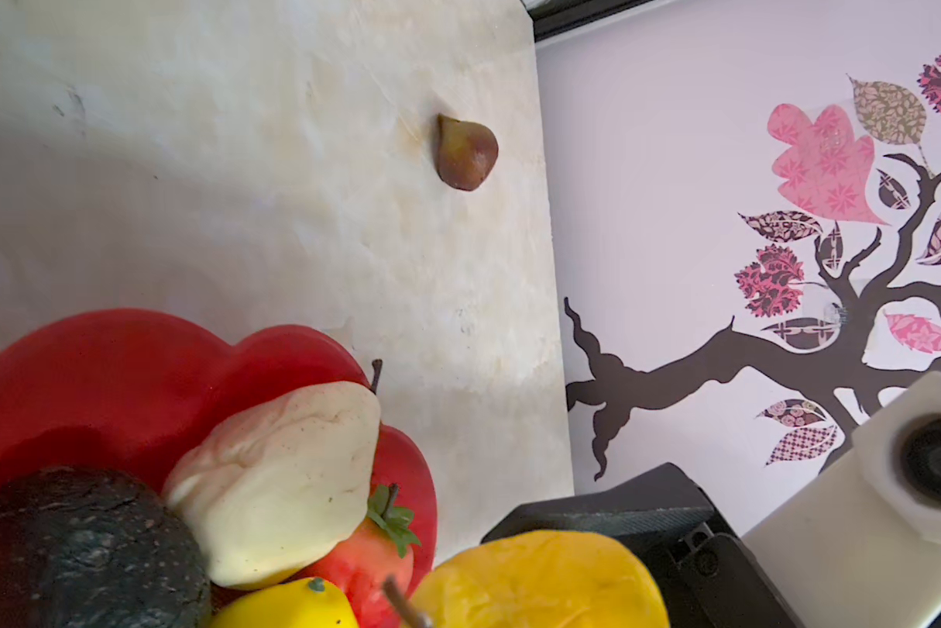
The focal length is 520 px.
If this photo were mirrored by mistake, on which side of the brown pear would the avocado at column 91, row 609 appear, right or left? Right
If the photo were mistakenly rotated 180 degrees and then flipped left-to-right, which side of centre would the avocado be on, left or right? Left
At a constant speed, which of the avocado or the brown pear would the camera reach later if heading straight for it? The brown pear
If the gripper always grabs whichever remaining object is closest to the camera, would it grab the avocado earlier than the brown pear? Yes
